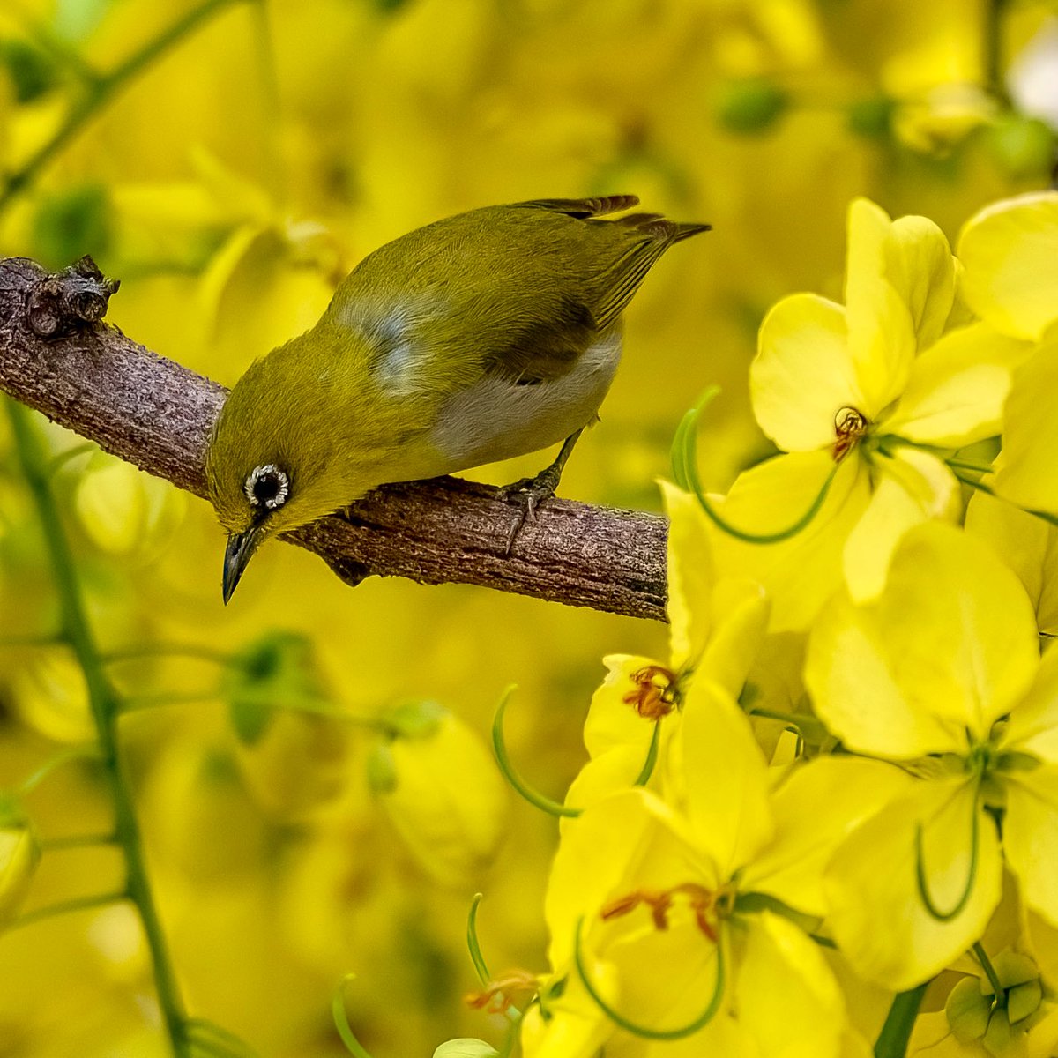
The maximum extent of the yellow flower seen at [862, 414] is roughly 0.07 m.
